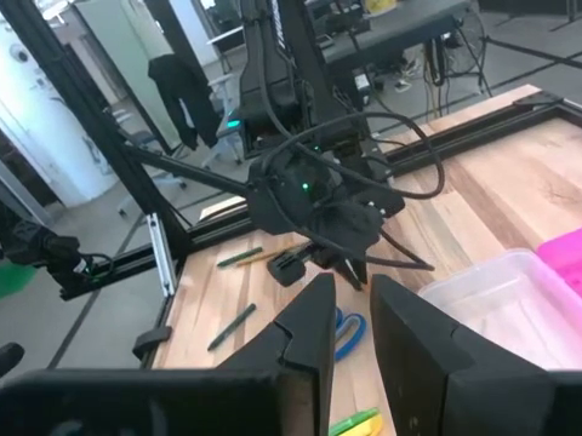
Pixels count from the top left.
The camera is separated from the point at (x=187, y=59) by 3.53 m.
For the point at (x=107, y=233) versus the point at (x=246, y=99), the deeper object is the point at (x=107, y=233).
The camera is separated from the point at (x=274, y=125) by 0.42 m.
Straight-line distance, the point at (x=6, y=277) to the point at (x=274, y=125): 4.33 m.
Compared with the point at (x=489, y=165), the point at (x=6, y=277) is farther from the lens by 3.18 m.
